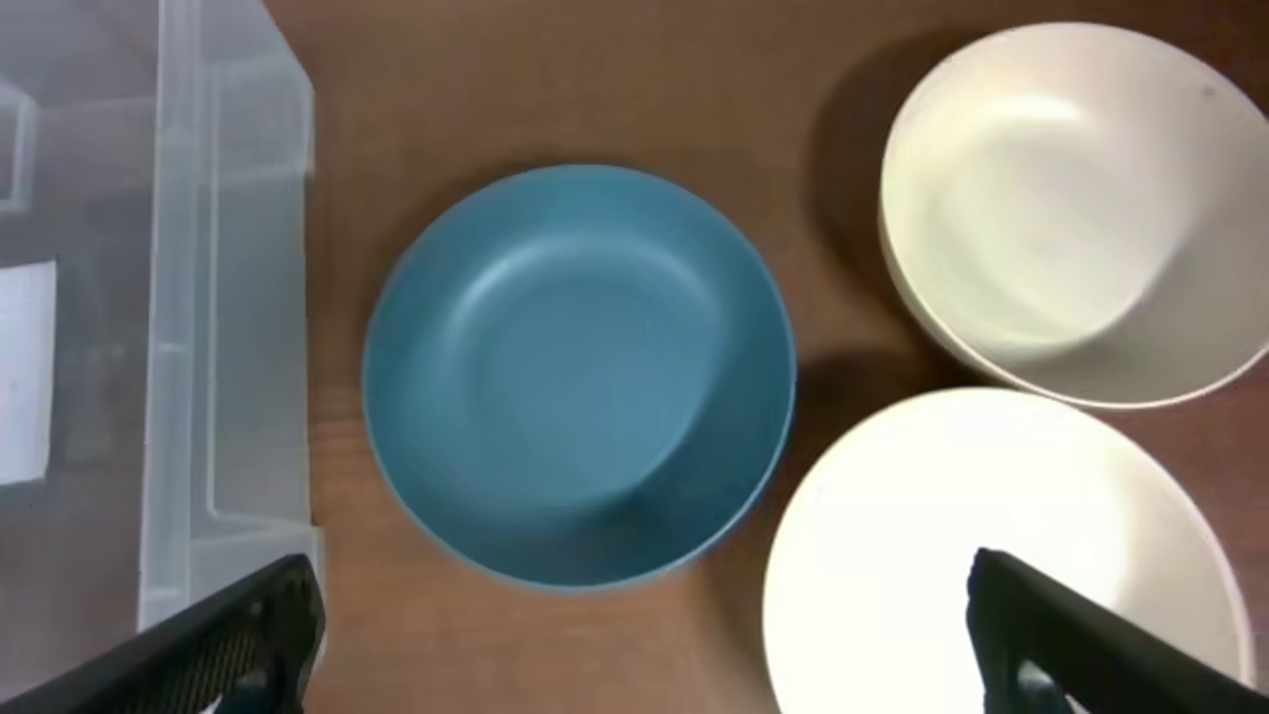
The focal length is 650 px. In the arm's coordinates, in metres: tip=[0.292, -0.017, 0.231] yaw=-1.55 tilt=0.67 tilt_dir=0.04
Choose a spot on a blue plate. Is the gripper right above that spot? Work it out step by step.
Blue plate: at (577, 377)
Where the gripper would land: (638, 539)
Offset right in the image: about -0.032 m
Offset up in the image: about 0.085 m
Image right, in the arm's axes = (cos(yaw), sin(yaw)) = (cos(-1.55), sin(-1.55)) = (0.021, -1.000)
Image up, in the arm's axes = (-sin(yaw), cos(yaw)) = (1.000, 0.021)
Move = offset right * image right + offset up * image up = -0.032 * (0.021, -1.000) + 0.085 * (1.000, 0.021) = (0.084, 0.034) m
Goal = tip + move = (0.292, -0.017) + (0.084, 0.034) = (0.376, 0.017) m
Length of the move = sqrt(0.084^2 + 0.034^2) = 0.091 m
Lined up (within 0.02 m)? 0.091 >= 0.02, so no
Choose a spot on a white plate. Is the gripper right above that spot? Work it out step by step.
White plate: at (885, 552)
Where the gripper would land: (638, 539)
Offset right in the image: about 0.125 m
Offset up in the image: about -0.006 m
Image right, in the arm's axes = (cos(yaw), sin(yaw)) = (cos(-1.55), sin(-1.55)) = (0.021, -1.000)
Image up, in the arm's axes = (-sin(yaw), cos(yaw)) = (1.000, 0.021)
Move = offset right * image right + offset up * image up = 0.125 * (0.021, -1.000) + (-0.006) * (1.000, 0.021) = (-0.003, -0.125) m
Goal = tip + move = (0.292, -0.017) + (-0.003, -0.125) = (0.289, -0.142) m
Length of the move = sqrt((-0.003)^2 + (-0.125)^2) = 0.125 m
Lined up (within 0.02 m)? 0.125 >= 0.02, so no
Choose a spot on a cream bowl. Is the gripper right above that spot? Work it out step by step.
Cream bowl: at (1061, 199)
Where the gripper would land: (638, 539)
Offset right in the image: about 0.243 m
Offset up in the image: about 0.189 m
Image right, in the arm's axes = (cos(yaw), sin(yaw)) = (cos(-1.55), sin(-1.55)) = (0.021, -1.000)
Image up, in the arm's axes = (-sin(yaw), cos(yaw)) = (1.000, 0.021)
Move = offset right * image right + offset up * image up = 0.243 * (0.021, -1.000) + 0.189 * (1.000, 0.021) = (0.194, -0.239) m
Goal = tip + move = (0.292, -0.017) + (0.194, -0.239) = (0.486, -0.256) m
Length of the move = sqrt(0.194^2 + (-0.239)^2) = 0.308 m
Lined up (within 0.02 m)? 0.308 >= 0.02, so no
